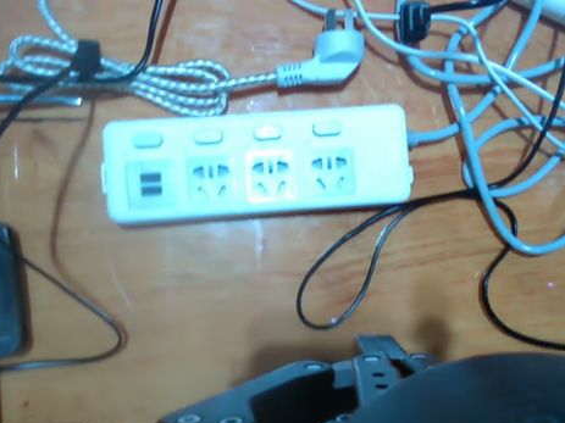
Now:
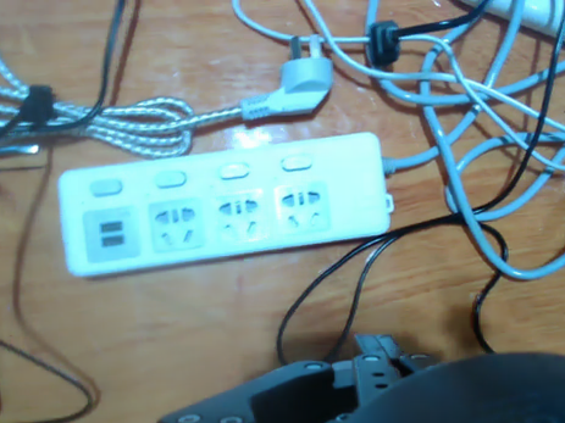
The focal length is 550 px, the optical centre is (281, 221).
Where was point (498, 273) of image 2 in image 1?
[507, 247]
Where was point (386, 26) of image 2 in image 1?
[418, 4]
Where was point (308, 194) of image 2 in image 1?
[335, 159]
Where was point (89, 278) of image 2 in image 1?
[126, 226]
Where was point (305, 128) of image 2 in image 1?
[334, 99]
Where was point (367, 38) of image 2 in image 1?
[398, 16]
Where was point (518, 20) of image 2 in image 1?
[538, 9]
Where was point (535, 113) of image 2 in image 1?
[550, 97]
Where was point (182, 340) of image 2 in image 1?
[207, 291]
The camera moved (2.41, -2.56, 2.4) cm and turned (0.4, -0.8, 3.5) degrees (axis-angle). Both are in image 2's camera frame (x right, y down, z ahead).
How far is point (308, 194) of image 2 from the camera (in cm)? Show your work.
In image 1: (335, 159)
Lens distortion: small
Without the rotation = (335, 159) rotated by (-0.4, 0.8, -3.5) degrees = (339, 159)
Shift in y = 159 − 194 = -35 px
Pixels from centre = 159 − 221 = -62 px
Depth = (focal length × move down − pixels from centre × move ahead) ÷ shift = (550 × (-2.56) − (-62) × 2.4) ÷ (-35) = (-1408 − (-148.8)) ÷ (-35) = -1259.2 ÷ (-35) = 36.0 cm
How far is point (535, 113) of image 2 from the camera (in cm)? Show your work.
In image 1: (550, 97)
Lens distortion: small
Without the rotation = (550, 97) rotated by (-0.4, 0.8, -3.5) degrees = (551, 84)
Shift in y = 84 − 113 = -29 px
Pixels from centre = 84 − 221 = -137 px
Depth = (focal length × move down − pixels from centre × move ahead) ÷ shift = (550 × (-2.56) − (-137) × 2.4) ÷ (-29) = (-1408 − (-328.8)) ÷ (-29) = -1079.2 ÷ (-29) = 37.2 cm
